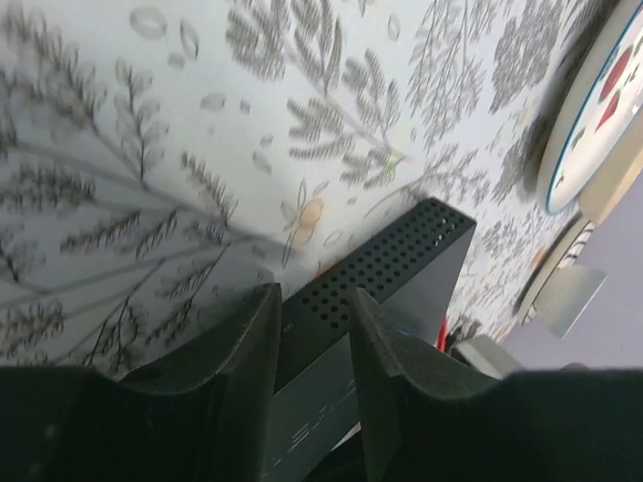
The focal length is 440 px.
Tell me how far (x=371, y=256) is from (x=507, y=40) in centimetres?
10.8

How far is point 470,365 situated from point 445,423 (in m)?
0.21

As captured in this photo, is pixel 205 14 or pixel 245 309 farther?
pixel 245 309

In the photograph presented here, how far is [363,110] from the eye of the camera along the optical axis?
136mm

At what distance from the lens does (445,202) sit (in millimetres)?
225

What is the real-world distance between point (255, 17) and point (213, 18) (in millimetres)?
11

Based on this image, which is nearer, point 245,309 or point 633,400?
point 633,400

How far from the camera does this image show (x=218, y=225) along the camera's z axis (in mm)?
117

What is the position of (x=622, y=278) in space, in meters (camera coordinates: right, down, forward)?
(0.509, 0.064, 0.733)

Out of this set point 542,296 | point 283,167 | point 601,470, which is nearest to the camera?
point 601,470

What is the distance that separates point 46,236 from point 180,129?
3.4 centimetres

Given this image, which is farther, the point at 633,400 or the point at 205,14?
the point at 205,14

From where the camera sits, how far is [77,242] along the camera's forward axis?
0.292 feet

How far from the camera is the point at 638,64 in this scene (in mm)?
350

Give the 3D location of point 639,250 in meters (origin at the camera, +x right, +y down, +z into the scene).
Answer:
(0.534, 0.017, 0.729)

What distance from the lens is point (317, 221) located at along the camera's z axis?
0.15 meters

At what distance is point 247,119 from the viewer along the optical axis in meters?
0.10

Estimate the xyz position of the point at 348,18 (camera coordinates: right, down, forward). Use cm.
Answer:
(0.7, -5.7, 11.2)

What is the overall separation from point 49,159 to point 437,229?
0.506 ft

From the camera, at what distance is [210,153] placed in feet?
0.34

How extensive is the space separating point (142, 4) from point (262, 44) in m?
0.03

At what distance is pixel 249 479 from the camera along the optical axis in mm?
87

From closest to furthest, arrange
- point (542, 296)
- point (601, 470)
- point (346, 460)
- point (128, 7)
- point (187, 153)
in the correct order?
point (601, 470), point (128, 7), point (187, 153), point (346, 460), point (542, 296)
